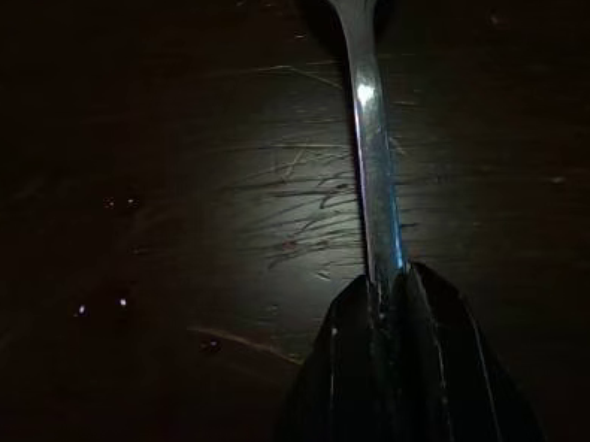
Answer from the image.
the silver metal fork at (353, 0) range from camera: 11.6 centimeters.
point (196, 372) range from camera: 11.2 centimeters.
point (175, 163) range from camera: 12.3 centimeters.
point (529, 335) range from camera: 10.7 centimeters.
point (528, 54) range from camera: 12.2 centimeters.
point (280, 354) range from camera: 11.1 centimeters.
